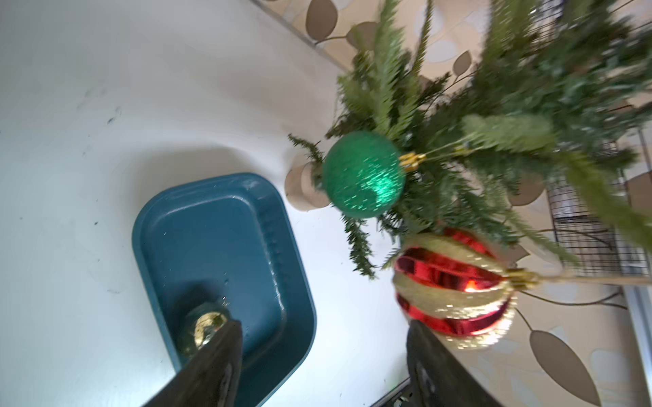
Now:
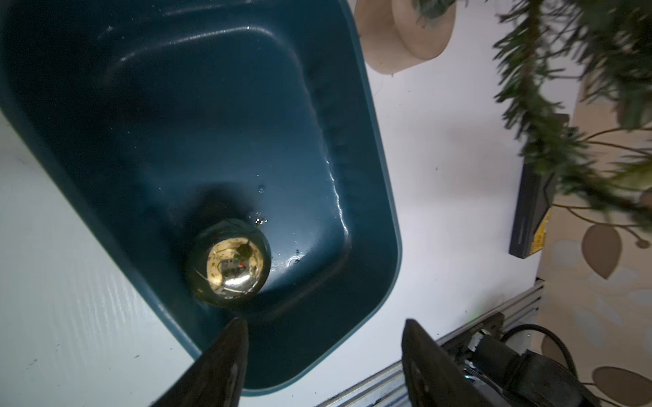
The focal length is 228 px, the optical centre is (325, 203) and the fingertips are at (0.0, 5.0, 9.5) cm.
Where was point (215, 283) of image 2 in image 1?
[198, 342]
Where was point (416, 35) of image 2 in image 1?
[314, 197]
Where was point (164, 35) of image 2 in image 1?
[186, 202]
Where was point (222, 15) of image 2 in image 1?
[216, 191]
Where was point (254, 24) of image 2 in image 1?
[233, 194]
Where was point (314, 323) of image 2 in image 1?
[260, 379]
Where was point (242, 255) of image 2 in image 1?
[216, 323]
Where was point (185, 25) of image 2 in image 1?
[198, 198]
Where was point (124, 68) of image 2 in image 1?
[162, 219]
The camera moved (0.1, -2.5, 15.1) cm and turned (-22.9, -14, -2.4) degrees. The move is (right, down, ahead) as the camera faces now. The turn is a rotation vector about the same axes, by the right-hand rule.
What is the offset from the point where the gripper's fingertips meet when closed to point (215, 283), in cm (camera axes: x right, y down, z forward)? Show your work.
Match in image 1: (198, 342)
Lens distortion: small
Corrected for the turn = (198, 342) rotated by (22.9, 14, 2.4) degrees = (272, 227)
Disparity in x = 272 − 215 = 57 px
Pixels from centre = 272 − 325 = -53 px
Depth = (focal length × move right − pixels from centre × move ahead) ÷ disparity = (228 × 0.1 − (-53) × 15.1) ÷ 57 = (22.8 − (-800.3)) ÷ 57 = 823.1 ÷ 57 = 14.4 cm
Right of the camera ≈ -6.9 cm
Down from the camera ≈ 4.7 cm
From the fingertips = (right, down, depth) − fingertips = (-6.9, 4.7, 14.4) − (0.0, 5.0, 9.5) = (-6.9, -0.3, 4.9) cm
Between the fingers? no
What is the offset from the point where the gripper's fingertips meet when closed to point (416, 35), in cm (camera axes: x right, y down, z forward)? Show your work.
Match in image 1: (314, 197)
Lens distortion: small, but non-square pixels can throw off triangulation
Estimated depth ≈ 18.3 cm
Right of the camera ≈ 7.3 cm
Down from the camera ≈ -12.7 cm
From the fingertips = (right, down, depth) − fingertips = (7.3, -12.7, 18.3) − (0.0, 5.0, 9.5) = (7.3, -17.7, 8.8) cm
Between the fingers? no
